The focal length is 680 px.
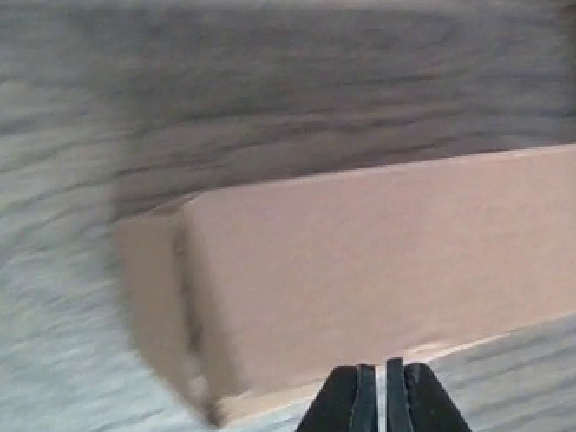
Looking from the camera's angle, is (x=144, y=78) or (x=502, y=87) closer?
(x=144, y=78)

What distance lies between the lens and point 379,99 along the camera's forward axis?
0.947 ft

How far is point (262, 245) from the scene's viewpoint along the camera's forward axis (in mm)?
160

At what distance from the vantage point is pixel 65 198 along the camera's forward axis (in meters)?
0.245

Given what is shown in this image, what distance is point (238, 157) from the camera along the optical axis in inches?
10.51

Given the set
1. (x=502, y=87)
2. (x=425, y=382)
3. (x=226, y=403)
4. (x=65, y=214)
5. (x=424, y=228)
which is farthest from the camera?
(x=502, y=87)

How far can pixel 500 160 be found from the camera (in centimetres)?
19.6

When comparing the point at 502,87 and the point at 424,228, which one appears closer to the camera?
the point at 424,228

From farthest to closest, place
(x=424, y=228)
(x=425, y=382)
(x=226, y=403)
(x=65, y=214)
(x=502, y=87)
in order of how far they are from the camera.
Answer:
(x=502, y=87) → (x=65, y=214) → (x=424, y=228) → (x=226, y=403) → (x=425, y=382)

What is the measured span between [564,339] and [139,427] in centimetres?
20.1

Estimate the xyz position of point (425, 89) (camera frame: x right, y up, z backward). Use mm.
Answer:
(62, 57, -297)

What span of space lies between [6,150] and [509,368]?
0.756 ft

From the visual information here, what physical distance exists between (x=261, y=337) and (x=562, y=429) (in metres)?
0.237

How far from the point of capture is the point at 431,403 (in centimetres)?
7.7

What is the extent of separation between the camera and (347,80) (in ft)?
0.930

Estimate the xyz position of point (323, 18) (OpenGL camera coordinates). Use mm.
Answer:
(15, 83, -279)

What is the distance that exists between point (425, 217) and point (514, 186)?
0.114 feet

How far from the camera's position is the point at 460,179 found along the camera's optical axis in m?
0.188

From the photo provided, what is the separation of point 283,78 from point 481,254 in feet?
0.410

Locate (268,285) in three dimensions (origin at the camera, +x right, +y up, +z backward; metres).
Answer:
(-0.004, -0.015, -0.156)

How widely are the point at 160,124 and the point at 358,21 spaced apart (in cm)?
9.5

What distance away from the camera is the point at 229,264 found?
0.511ft

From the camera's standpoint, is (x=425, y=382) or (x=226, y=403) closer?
(x=425, y=382)
